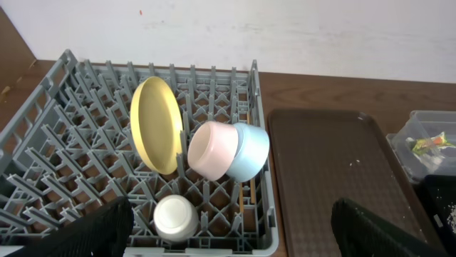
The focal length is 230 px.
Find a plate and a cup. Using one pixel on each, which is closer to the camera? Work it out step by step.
Plate: at (155, 120), depth ≈ 44.7 cm
Cup: at (212, 147), depth ≈ 40.1 cm
Compare the depths: 40.1 < 44.7
Answer: cup
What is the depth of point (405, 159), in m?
0.532
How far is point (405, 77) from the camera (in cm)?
75.1
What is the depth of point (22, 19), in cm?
60.4
